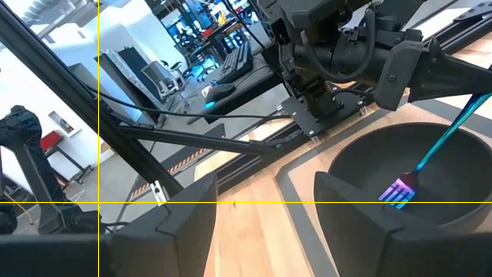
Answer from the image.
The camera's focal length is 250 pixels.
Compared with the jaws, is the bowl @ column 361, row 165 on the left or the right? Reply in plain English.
Measured against the claw, the bowl @ column 361, row 165 lies right.
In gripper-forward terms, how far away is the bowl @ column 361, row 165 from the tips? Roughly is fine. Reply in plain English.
Along where the gripper points, the separation between its tips and the bowl @ column 361, row 165 is 193 millimetres.
